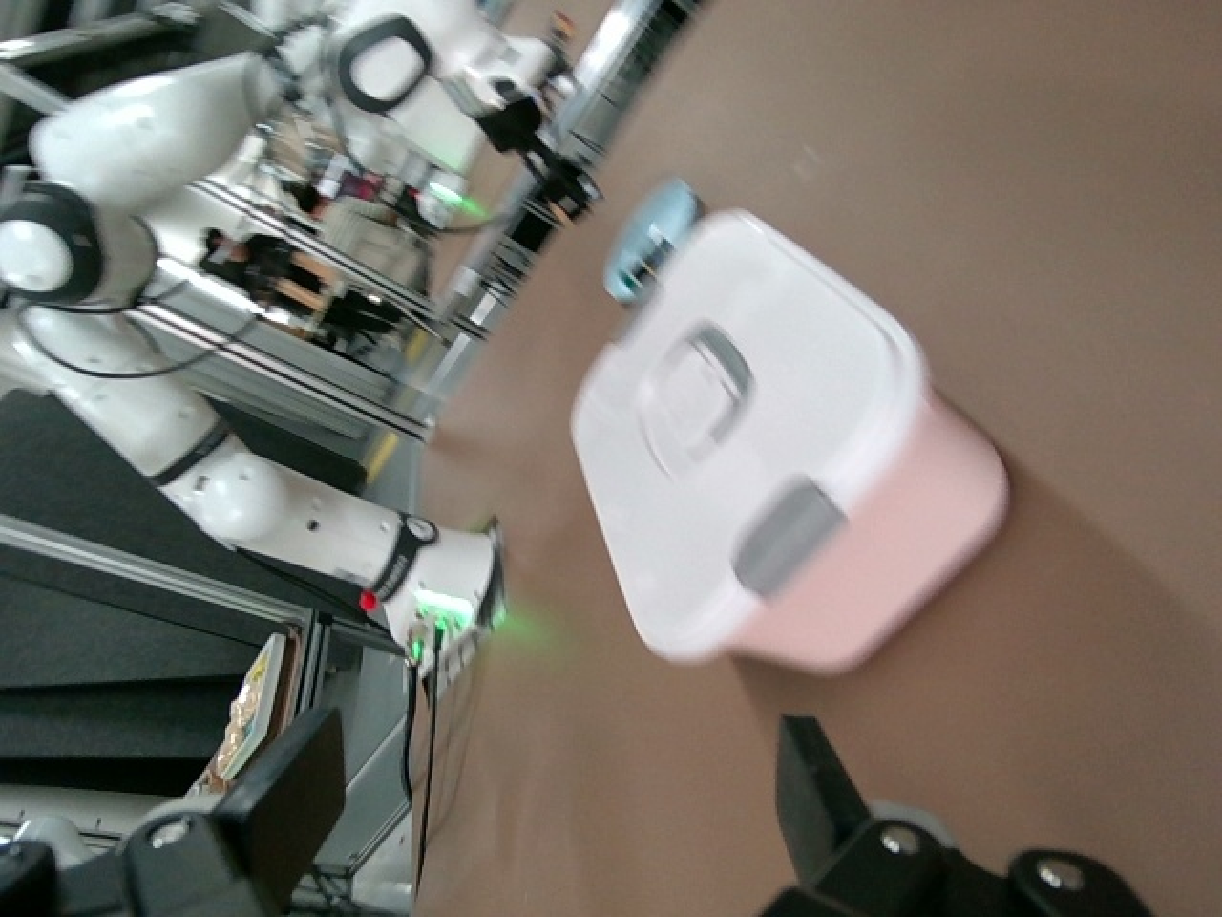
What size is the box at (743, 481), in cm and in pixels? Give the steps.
Physical span ≈ 23.6 cm
Edges: (624, 601), (900, 325)
Apparent span = √((900 − 624)² + (601 − 325)²) = 390 px
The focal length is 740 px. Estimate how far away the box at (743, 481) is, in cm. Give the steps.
Distance from the camera = focal length × physical span ÷ apparent span = 740 × 23.6 ÷ 390 = 44.8 cm
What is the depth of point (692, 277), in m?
0.585
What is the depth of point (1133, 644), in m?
0.371
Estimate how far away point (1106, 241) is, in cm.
47.7
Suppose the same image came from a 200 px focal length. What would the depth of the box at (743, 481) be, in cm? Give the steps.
Distance from the camera = focal length × physical span ÷ apparent span = 200 × 23.6 ÷ 390 = 12.1 cm
